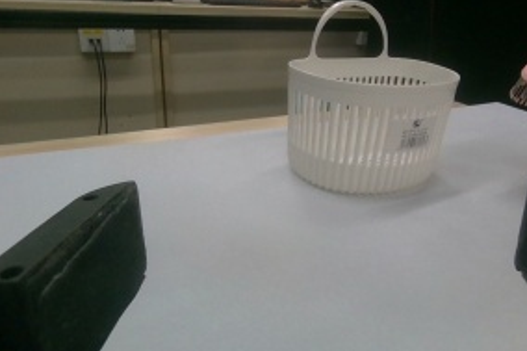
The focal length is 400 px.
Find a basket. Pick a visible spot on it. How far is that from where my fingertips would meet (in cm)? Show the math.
Where the fingertips would meet: pixel (324, 197), depth ≈ 11.4 cm
Basket: pixel (370, 103), depth ≈ 31.7 cm
Forward = object depth - fingertip depth = 31.7 - 11.4 = 20.3 cm
Right of the fingertips ≈ 5.4 cm
Down from the fingertips ≈ -6.1 cm
Total distance = √(forward² + right² + down²) = √(20.3² + 5.4² + (-6.1)²) = 21.9 cm
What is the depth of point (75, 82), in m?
1.329
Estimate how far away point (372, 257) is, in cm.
28.0
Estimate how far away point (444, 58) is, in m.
1.226
